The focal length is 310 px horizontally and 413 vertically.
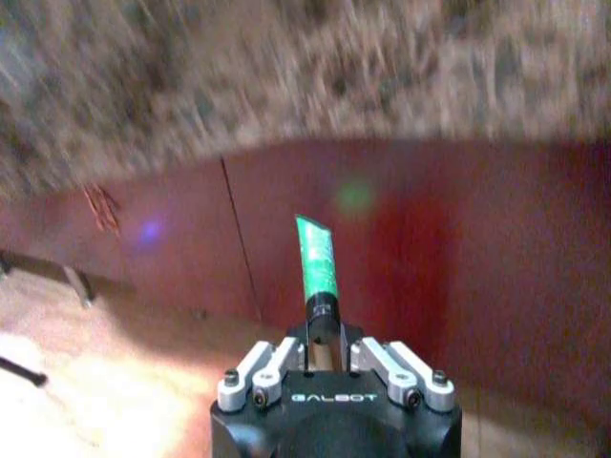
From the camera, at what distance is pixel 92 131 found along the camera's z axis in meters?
0.401
